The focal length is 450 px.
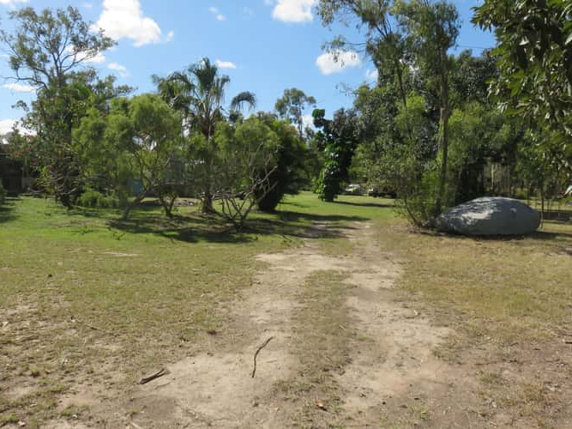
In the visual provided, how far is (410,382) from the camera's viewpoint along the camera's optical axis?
4.01 meters

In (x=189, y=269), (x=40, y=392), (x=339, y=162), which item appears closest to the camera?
(x=40, y=392)

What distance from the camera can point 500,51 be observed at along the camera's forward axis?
9.48 feet

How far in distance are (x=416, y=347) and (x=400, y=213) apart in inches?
475

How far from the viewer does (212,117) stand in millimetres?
20483

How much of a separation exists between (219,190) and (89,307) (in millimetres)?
9272

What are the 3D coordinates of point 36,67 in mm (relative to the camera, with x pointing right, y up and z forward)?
(-15979, 9419, 28937)

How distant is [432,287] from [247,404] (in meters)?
4.86

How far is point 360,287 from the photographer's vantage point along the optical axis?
763 cm

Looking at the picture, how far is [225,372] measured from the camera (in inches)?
163

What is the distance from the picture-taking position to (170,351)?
4.58 meters

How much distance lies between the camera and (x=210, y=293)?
695 centimetres

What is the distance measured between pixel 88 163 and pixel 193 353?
1247 cm

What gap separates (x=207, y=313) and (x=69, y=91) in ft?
63.1

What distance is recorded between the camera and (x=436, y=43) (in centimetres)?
1512

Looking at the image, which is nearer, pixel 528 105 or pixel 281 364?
pixel 528 105

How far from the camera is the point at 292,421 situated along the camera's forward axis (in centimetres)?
335

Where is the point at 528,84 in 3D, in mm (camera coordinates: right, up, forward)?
(1703, 911, 3140)

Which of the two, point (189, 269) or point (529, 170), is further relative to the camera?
point (529, 170)

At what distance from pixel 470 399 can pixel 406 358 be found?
888mm

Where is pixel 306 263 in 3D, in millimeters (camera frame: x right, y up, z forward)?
(448, -1070, 9754)

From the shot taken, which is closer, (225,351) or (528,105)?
(528,105)

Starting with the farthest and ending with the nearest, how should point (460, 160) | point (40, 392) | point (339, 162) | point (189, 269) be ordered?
point (339, 162) → point (460, 160) → point (189, 269) → point (40, 392)
